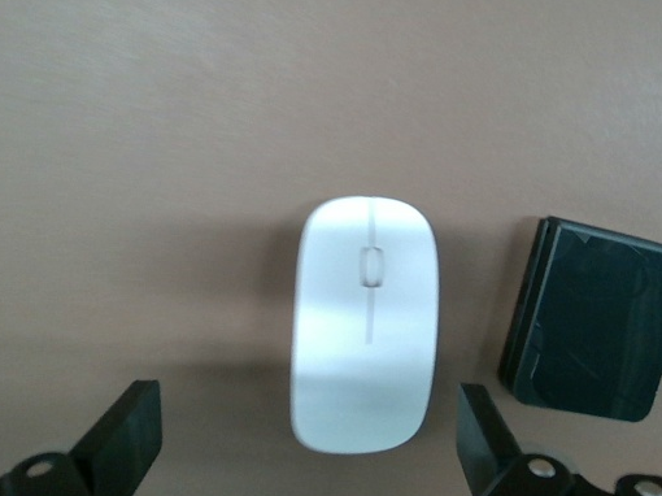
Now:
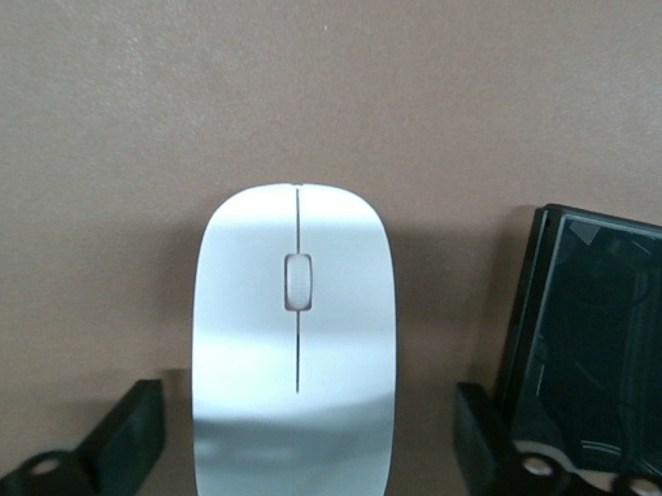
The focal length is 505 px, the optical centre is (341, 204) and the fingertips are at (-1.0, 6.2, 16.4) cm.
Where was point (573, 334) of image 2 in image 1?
[562, 312]
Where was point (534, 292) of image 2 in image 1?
[535, 281]
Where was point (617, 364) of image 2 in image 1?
[594, 337]
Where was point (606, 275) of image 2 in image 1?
[590, 271]
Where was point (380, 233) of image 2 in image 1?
[429, 234]
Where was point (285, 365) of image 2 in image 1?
[360, 329]
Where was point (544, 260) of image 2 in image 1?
[544, 257]
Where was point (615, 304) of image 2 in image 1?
[595, 293]
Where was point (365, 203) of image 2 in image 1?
[418, 212]
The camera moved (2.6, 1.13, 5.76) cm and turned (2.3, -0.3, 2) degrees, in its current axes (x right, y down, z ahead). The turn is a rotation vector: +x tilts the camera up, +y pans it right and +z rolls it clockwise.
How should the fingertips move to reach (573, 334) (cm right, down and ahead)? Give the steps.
In image 1: (562, 312)
Lens distortion: small
With the camera's turn undone = (562, 312) rotated by (-2.3, 0.3, -2) degrees = (571, 326)
Disparity in y = 326 − 334 = -8 px, too small to triangulate
Depth ≈ 16.0 cm
Right of the camera = (x − centre x) × depth / focal length = (573 − 341) × 16.0 / 505 = 7.4 cm
Down from the camera = (y − centre y) × depth / focal length = (334 − 204) × 16.0 / 505 = 4.1 cm
Offset = (right, down, depth) − fingertips = (7.4, 4.1, 16.0) − (-1.0, 6.2, 16.4) = (8.4, -2.1, -0.4) cm
Would the fingertips close on that exact spot? no
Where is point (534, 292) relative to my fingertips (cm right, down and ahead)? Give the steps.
In image 1: (535, 281)
Lens distortion: small
With the camera's turn undone = (535, 281) rotated by (-2.3, 0.3, -2) degrees = (542, 295)
Disparity in x = 542 − 534 = 8 px, too small to triangulate
Depth ≈ 15.9 cm
Right of the camera = (x − centre x) × depth / focal length = (534 − 341) × 15.9 / 505 = 6.1 cm
Down from the camera = (y − centre y) × depth / focal length = (292 − 204) × 15.9 / 505 = 2.8 cm
Offset = (right, down, depth) − fingertips = (6.1, 2.8, 15.9) − (-1.0, 6.2, 16.4) = (7.1, -3.4, -0.5) cm
Would the fingertips close on that exact spot? no
